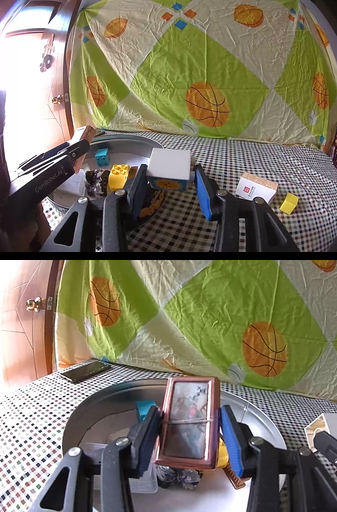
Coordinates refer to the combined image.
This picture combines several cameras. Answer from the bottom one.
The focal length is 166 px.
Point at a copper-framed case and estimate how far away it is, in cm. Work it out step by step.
Location: (190, 422)
Endpoints: (162, 420), (218, 424)
Size in pixels = sqrt((218 - 162)**2 + (424 - 420)**2) = 56 px
True size ~ 4.0 cm
Distance from the camera = focal length * true size / size in pixels = 166 * 4.0 / 56 = 11.9 cm
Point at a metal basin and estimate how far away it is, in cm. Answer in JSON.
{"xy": [262, 421], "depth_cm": 22.9}
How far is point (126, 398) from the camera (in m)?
0.27
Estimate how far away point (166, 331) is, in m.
0.48
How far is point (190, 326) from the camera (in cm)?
46.2
